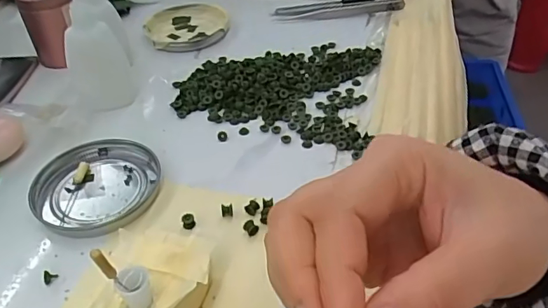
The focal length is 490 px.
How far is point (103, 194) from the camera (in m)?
0.31
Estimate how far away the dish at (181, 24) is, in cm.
48.0
